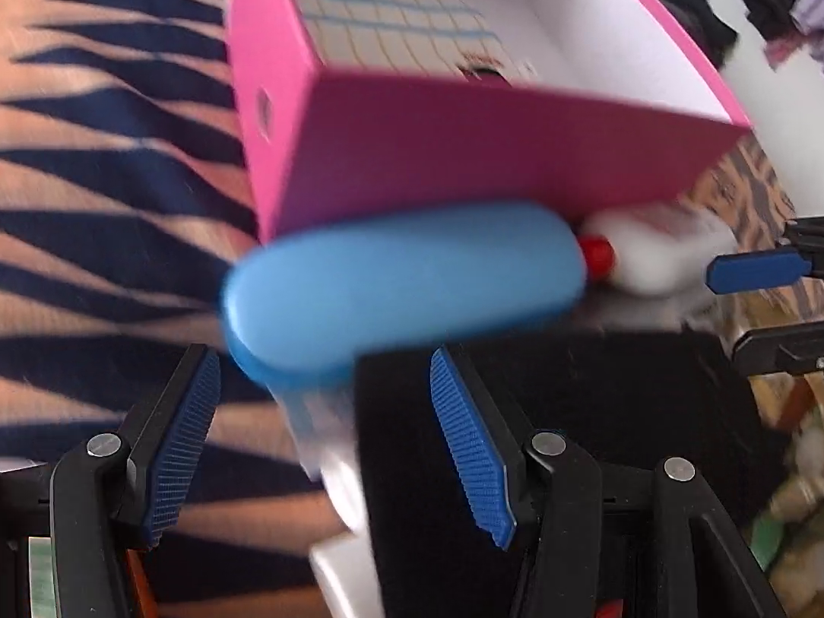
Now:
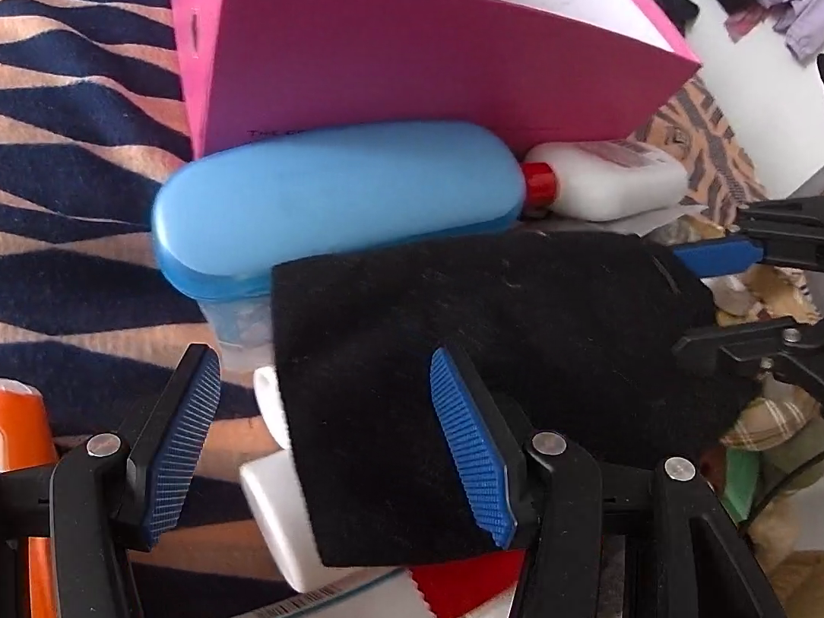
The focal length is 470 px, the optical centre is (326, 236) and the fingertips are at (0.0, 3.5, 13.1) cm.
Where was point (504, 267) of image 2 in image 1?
[568, 358]
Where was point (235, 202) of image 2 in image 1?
[309, 294]
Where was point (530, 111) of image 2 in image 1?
[588, 184]
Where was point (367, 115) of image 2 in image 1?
[435, 199]
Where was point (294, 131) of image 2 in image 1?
[363, 216]
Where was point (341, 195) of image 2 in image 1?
[411, 287]
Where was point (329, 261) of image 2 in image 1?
[403, 353]
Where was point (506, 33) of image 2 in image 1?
[567, 119]
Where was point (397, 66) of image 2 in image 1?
[470, 157]
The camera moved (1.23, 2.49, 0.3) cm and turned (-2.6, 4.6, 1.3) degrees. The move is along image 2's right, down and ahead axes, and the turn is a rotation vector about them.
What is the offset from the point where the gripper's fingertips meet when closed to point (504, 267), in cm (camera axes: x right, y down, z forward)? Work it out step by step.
In image 1: (568, 358)
Lens distortion: too large to triangulate
Estimated depth ≈ 15.3 cm
Right of the camera ≈ 6.1 cm
Down from the camera ≈ 1.1 cm
Offset = (right, down, depth) - fingertips = (6.1, 1.1, 15.3) - (0.0, 3.5, 13.1) = (6.1, -2.4, 2.2) cm
Between the fingers? no
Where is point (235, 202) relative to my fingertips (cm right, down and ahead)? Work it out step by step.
In image 1: (309, 294)
Lens distortion: small
Without the rotation = (309, 294) rotated by (2.6, -4.6, -1.3) degrees = (272, 274)
Shift in y = 274 - 202 = 72 px
Pixels from centre = 274 - 236 = 38 px
Depth = (focal length × move down - pixels from centre × move ahead) / shift = (470 × 2.49 - 38 × 0.3) / 72 = (1170.3 - 11.4) / 72 = 1158.9 / 72 = 16.1 cm
Right of the camera = (x - centre x) × depth / focal length = (235 - 326) × 16.1 / 470 = -3.1 cm
Down from the camera = (y - centre y) × depth / focal length = (202 - 236) × 16.1 / 470 = -1.2 cm
Offset = (right, down, depth) - fingertips = (-3.1, -1.2, 16.1) - (0.0, 3.5, 13.1) = (-3.1, -4.7, 3.0) cm
Between the fingers? no
